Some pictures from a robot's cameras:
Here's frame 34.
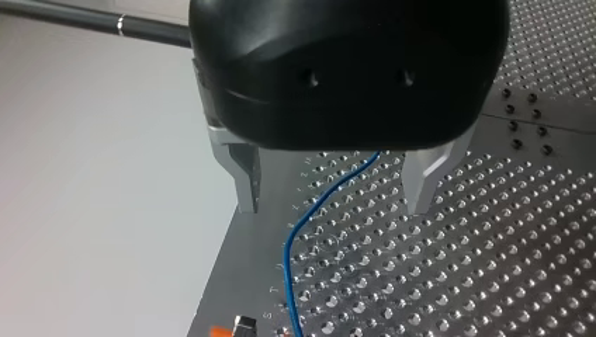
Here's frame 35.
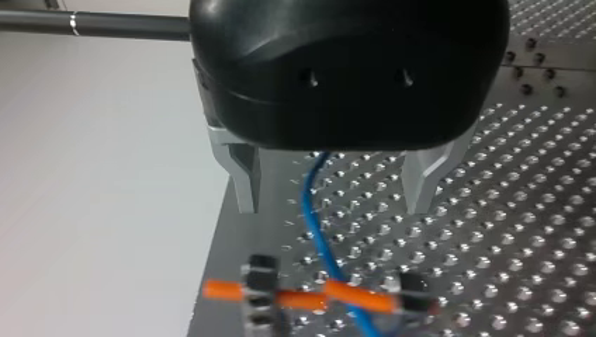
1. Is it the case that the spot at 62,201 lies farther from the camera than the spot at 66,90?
no
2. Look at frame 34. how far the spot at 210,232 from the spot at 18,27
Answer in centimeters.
40.5 centimetres
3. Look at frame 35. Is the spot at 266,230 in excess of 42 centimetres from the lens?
no
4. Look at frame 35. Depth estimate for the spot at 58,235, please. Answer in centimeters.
Somewhere near 28.3 centimetres.
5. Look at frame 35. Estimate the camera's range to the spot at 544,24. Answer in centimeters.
Depth: 49.3 centimetres.
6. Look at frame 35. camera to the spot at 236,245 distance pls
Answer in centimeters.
It's about 27.8 centimetres away.
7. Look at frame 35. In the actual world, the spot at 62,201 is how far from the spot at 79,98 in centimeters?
Around 12.6 centimetres, point to point.
